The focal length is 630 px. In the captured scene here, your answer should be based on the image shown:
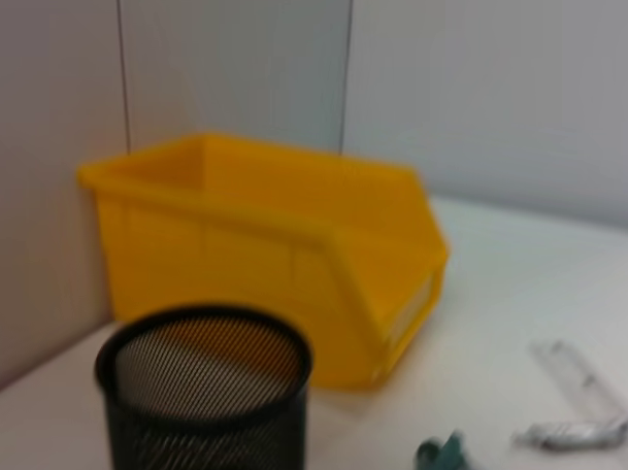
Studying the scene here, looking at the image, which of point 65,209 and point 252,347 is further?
point 65,209

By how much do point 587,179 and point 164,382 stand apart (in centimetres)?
58.8

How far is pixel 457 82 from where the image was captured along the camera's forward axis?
74.1cm

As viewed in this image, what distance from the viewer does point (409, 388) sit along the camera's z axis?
1.317 feet

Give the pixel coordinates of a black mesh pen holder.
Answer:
[205, 404]

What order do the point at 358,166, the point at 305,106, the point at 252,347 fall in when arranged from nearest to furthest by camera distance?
the point at 252,347 → the point at 358,166 → the point at 305,106

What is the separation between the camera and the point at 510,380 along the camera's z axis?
0.414 meters

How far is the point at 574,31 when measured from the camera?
0.677m

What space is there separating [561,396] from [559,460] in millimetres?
63

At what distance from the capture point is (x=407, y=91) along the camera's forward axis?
2.516ft

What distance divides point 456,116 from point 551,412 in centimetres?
44.5

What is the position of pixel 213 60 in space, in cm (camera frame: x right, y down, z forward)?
(-8.3, -14.5, 52.3)

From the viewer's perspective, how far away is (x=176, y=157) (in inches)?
18.83

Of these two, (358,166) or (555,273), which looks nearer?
(358,166)

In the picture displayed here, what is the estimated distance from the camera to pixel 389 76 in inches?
30.30

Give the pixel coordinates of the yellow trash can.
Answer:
[273,249]

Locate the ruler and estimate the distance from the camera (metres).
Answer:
(582,377), 0.421 metres

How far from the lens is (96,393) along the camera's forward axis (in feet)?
1.246

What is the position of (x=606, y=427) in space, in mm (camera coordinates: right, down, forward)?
(172, 113, 374)

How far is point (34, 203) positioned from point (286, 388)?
207 mm
